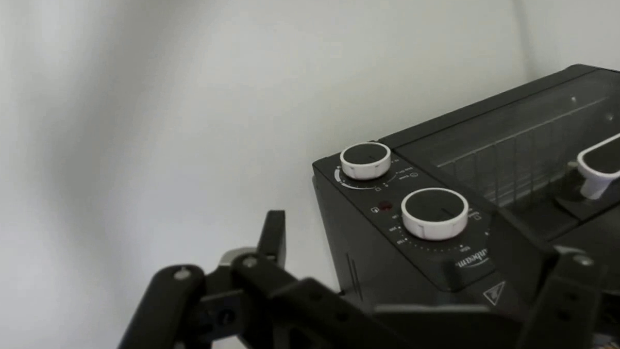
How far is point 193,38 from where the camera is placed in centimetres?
29.9

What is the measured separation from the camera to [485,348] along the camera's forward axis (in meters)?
0.08

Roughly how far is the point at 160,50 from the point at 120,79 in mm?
37

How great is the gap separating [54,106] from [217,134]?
11.8cm

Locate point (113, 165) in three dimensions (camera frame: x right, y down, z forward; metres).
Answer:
(-0.158, -0.007, 0.307)

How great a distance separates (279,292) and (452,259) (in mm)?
161

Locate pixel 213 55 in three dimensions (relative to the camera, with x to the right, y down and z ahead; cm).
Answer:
(-7.8, -9.6, 30.8)

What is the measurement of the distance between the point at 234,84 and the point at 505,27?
11.73 inches

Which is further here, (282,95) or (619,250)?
(282,95)

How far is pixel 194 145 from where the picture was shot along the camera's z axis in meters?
0.33

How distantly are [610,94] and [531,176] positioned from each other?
0.12 metres

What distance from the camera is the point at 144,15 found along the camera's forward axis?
11.15 inches

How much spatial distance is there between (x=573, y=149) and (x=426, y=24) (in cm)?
19.3

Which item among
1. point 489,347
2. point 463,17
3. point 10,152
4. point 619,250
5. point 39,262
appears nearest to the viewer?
point 489,347

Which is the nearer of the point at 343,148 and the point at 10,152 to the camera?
the point at 10,152

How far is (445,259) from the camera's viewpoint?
22.4 cm

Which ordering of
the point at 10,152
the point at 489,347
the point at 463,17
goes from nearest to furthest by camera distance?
1. the point at 489,347
2. the point at 10,152
3. the point at 463,17

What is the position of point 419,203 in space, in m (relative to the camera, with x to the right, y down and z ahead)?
(0.072, 0.019, 0.246)

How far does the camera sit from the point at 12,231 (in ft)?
0.97

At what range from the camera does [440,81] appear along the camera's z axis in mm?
396

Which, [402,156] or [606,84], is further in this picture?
[606,84]

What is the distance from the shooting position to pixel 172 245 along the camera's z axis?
0.34 metres

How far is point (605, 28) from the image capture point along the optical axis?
46.3 centimetres
